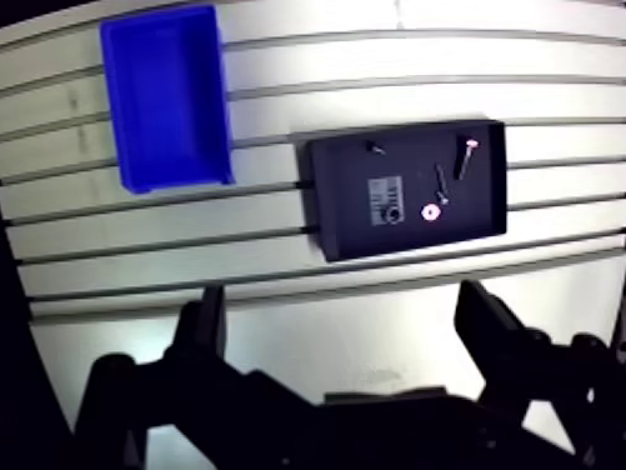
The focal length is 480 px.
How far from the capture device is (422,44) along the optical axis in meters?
0.463

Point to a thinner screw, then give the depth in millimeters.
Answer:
(442,183), 505 millimeters

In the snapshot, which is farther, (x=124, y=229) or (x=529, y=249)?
(x=529, y=249)

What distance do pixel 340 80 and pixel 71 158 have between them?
29.5 centimetres

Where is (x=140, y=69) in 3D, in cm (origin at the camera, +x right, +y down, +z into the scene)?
(-16.9, -16.7, 43.6)

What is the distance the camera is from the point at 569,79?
0.497 metres

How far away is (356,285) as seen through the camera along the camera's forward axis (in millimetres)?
546

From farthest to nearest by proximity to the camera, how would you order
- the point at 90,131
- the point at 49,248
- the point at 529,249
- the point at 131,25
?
1. the point at 529,249
2. the point at 49,248
3. the point at 90,131
4. the point at 131,25

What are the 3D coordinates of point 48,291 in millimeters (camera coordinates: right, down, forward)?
(-314, 68, 508)

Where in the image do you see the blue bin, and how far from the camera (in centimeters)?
(168, 93), 44.8 centimeters

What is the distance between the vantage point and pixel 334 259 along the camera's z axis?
0.500m

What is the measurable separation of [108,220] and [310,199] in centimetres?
22.1

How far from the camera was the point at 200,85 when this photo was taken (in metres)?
0.449

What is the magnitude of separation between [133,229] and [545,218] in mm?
486

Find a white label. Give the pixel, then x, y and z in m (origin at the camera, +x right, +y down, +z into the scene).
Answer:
(387,200), at (0.080, -0.036, 0.508)

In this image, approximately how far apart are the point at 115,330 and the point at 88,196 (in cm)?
16.1

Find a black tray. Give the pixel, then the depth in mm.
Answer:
(344, 219), 508 mm

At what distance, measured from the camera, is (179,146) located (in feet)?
1.537

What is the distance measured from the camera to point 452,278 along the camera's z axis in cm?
55.6

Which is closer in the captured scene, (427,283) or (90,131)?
(90,131)

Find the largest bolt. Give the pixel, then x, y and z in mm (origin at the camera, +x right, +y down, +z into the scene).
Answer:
(470,149), at (169, -90, 487)

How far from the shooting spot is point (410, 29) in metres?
0.457

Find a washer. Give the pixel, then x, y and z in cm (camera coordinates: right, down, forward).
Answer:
(431,210), at (13.0, -2.7, 51.6)
